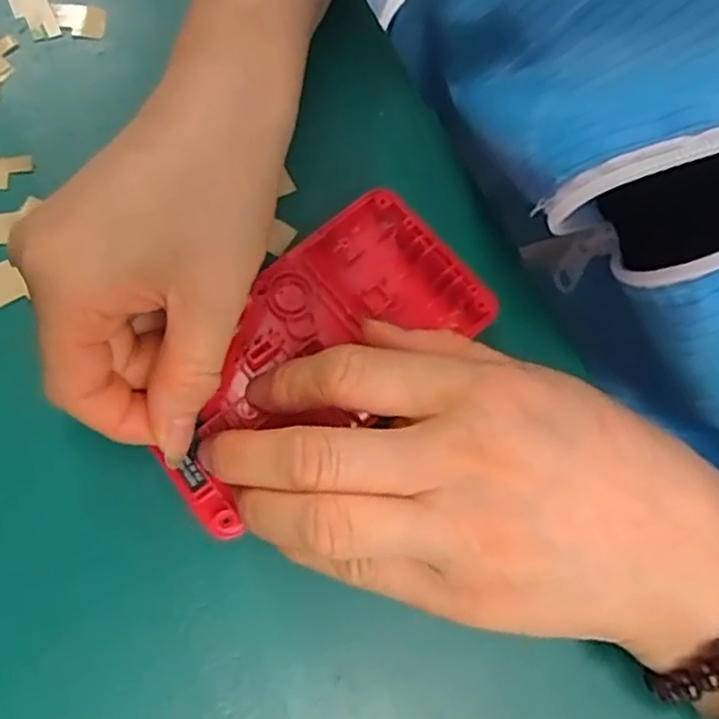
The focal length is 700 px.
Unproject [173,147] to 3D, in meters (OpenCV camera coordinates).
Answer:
(-0.052, -0.059, 0.184)

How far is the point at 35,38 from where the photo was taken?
255mm

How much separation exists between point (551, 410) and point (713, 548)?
5.0 cm

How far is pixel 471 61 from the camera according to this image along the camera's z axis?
10.09 inches

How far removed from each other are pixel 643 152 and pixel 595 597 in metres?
0.111

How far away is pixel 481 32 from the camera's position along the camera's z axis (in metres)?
0.247

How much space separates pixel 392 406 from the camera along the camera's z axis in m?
0.202

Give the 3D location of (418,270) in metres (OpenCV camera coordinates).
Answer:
(0.019, -0.033, 0.255)

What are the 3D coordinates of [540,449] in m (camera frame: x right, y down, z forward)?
(0.044, 0.021, 0.194)

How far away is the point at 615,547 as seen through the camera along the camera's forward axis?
197 millimetres

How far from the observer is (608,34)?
205 millimetres

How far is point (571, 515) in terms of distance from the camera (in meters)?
0.194

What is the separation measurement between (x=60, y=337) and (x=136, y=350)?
3.1 centimetres

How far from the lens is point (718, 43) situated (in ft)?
0.586

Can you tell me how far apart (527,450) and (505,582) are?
0.109ft

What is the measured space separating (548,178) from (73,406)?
147mm

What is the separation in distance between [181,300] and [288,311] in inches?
2.12

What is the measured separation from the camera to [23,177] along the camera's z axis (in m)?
0.239
